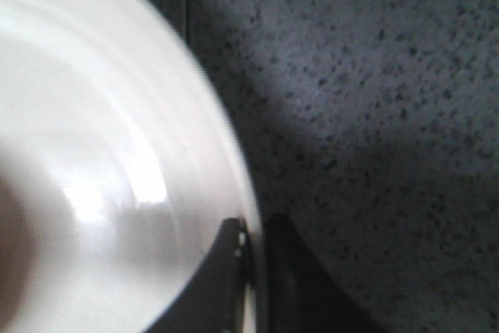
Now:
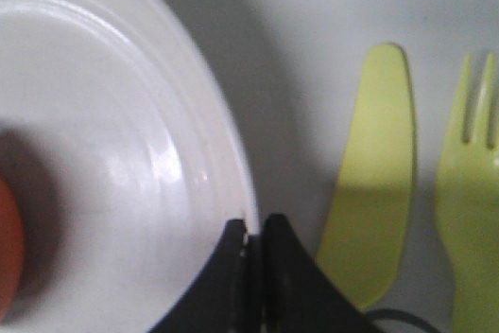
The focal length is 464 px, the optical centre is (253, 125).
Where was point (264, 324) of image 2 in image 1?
on the gripper
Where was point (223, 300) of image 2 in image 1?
on the gripper
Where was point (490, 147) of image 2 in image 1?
out of view
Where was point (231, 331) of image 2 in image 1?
on the gripper
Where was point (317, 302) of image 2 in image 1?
on the gripper
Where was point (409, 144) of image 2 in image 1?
out of view
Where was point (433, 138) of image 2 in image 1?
out of view
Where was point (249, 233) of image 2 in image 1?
on the gripper
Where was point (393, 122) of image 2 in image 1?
out of view
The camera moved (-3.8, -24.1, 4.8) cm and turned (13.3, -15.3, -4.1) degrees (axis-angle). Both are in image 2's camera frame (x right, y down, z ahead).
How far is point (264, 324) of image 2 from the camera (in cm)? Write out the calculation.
In image 1: it moves with the camera, so can't triangulate
Depth ≈ 11.4 cm
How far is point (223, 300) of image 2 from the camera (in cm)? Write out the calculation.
In image 1: it moves with the camera, so can't triangulate
Depth ≈ 7.7 cm
